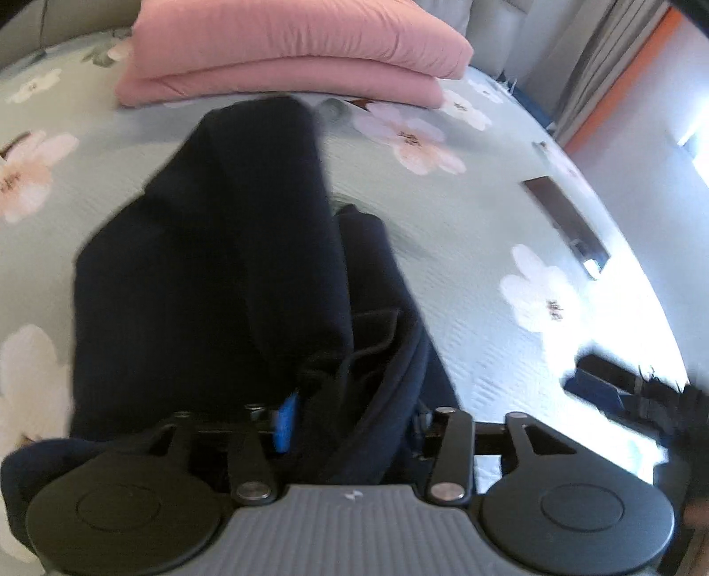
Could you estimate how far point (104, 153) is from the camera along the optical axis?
0.305m

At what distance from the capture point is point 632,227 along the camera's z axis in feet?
3.565

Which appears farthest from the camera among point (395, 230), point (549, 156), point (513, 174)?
point (549, 156)

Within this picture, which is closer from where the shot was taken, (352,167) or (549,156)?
(352,167)

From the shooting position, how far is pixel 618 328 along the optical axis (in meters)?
0.503

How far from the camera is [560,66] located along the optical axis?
1.038m

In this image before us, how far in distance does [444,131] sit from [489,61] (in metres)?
0.809

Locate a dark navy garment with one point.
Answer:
[212,266]

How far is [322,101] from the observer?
491 millimetres

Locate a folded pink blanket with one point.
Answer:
(287,52)

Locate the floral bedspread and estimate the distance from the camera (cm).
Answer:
(464, 247), 42.9 cm

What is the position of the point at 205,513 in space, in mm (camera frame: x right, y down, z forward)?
(-28, 36, 51)

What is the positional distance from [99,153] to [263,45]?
0.907 ft

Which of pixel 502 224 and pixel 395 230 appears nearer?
pixel 395 230

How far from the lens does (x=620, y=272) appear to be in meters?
0.616

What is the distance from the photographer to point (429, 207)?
44.1cm

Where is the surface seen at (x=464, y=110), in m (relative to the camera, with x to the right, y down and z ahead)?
(0.266, -0.513, 0.681)

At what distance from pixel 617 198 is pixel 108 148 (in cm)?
173.4

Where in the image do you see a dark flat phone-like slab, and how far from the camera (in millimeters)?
(566, 218), 605 millimeters

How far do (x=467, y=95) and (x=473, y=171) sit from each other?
16.93 inches

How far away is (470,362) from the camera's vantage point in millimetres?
349
